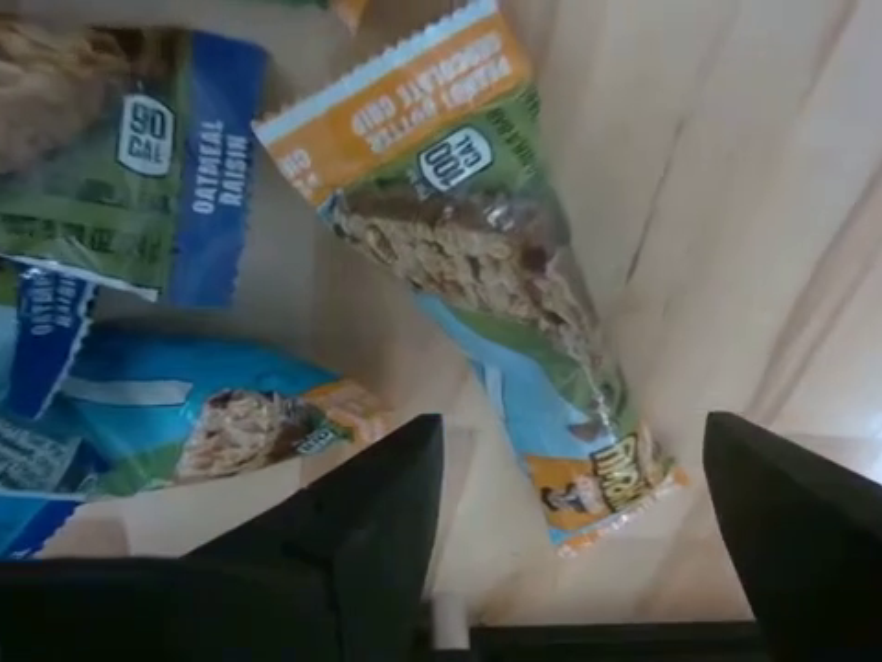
Between the oatmeal raisin bar at pixel (103,157) and the image centre, which has the smaller pixel x-coordinate, the centre or the object?
the object
To swap the oatmeal raisin bar at pixel (103,157) and the orange-and-blue peanut butter bar at pixel (500,285), which way should someone at the camera slide the orange-and-blue peanut butter bar at pixel (500,285), left or right?
left
